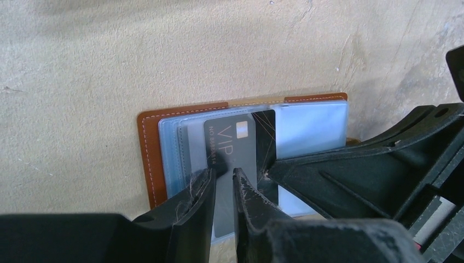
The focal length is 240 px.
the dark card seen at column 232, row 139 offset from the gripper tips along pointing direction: 2 cm
